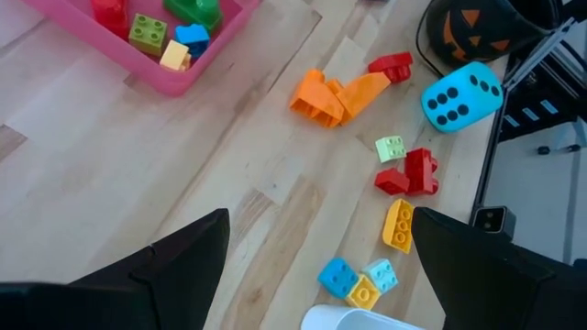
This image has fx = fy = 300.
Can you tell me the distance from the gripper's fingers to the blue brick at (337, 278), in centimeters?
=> I'd put it at 24.8 centimeters.
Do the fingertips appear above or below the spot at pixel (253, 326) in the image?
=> In the image, the fingertips are above the spot at pixel (253, 326).
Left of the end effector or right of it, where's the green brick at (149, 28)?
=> Looks like left.
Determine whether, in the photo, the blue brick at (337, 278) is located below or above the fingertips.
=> The blue brick at (337, 278) appears below the fingertips in the photo.
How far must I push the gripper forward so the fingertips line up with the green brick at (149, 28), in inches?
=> 9.9 inches ahead.
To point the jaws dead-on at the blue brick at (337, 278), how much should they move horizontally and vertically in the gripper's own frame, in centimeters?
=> In gripper coordinates, pointing the fingers straight at the blue brick at (337, 278) calls for a shift of 3.5 centimeters to the right and 17.4 centimeters down.
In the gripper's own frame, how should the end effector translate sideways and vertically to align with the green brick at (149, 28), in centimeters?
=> Move the gripper 16.8 centimeters to the left and 8.8 centimeters up.
